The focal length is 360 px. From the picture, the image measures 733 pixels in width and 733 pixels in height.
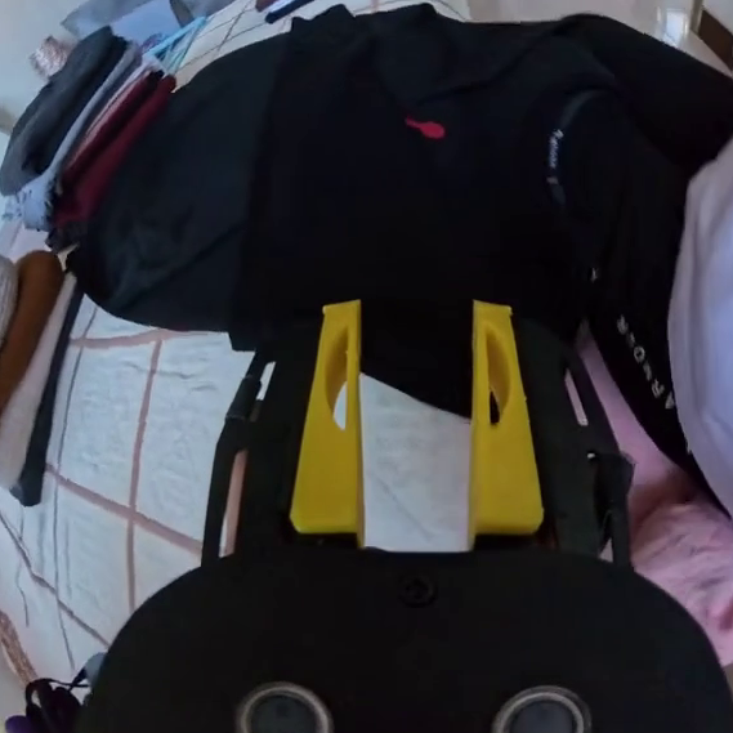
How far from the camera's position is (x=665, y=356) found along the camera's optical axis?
206 mm

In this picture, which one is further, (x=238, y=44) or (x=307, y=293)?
(x=238, y=44)

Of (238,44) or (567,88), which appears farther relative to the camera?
(238,44)

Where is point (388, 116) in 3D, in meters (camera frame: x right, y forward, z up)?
(0.017, 0.291, 0.237)

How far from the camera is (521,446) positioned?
75mm

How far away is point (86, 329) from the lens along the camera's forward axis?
16.36 inches

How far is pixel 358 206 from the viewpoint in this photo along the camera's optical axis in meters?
0.27

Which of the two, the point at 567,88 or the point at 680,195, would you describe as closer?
the point at 680,195

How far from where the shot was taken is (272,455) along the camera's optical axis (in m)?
0.08

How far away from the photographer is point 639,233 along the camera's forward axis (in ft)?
0.72

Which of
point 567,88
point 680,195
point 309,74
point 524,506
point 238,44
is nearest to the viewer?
point 524,506

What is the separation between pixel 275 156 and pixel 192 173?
0.14m

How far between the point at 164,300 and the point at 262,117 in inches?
9.50

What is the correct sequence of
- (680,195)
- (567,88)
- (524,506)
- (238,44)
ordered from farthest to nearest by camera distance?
(238,44)
(567,88)
(680,195)
(524,506)

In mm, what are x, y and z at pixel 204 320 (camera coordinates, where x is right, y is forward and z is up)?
(-145, 303, 38)

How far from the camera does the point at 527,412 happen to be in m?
0.08

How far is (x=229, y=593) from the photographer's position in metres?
0.05

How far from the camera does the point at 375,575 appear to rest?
0.177 ft

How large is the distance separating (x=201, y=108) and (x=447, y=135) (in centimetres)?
41.1

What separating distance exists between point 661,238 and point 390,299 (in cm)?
21.7

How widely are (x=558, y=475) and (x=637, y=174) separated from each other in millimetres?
299

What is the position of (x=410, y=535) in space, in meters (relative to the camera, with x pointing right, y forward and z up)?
(0.025, 0.208, -0.103)

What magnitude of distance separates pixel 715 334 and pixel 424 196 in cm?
23.5
